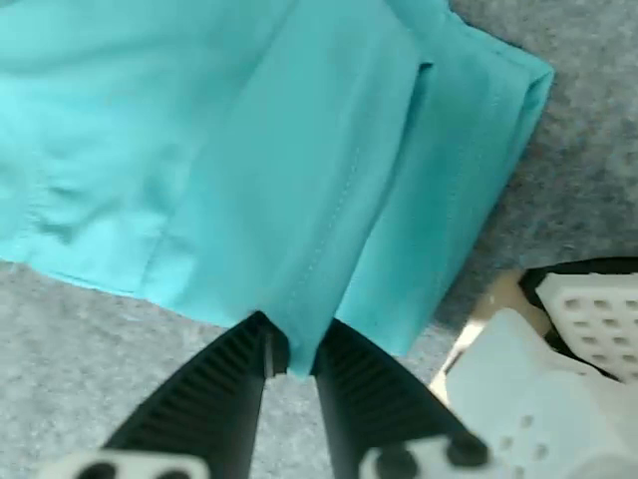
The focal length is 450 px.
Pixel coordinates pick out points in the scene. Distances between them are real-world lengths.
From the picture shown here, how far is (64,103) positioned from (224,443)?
157mm

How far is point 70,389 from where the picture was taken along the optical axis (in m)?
0.243

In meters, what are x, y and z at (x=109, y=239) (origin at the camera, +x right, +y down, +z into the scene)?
(-0.089, -0.001, 0.193)

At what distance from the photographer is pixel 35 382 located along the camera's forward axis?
9.65 inches

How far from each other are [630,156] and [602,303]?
0.182 ft

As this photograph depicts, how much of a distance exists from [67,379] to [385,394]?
212 mm

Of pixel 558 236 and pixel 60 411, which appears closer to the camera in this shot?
pixel 558 236

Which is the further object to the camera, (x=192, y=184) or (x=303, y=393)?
(x=303, y=393)

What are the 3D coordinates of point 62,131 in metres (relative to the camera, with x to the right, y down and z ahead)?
(-0.104, -0.045, 0.184)

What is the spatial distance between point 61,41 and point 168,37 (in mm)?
42

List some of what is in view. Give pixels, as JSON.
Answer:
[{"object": "teal shirt", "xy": [249, 151]}]

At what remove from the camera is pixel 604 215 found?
0.570ft

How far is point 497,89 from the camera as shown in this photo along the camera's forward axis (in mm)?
157

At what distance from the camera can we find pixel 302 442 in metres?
0.229

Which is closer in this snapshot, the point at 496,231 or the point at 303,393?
the point at 496,231

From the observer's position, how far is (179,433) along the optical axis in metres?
0.083

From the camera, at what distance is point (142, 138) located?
0.181 m

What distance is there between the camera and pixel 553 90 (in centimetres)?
16.4
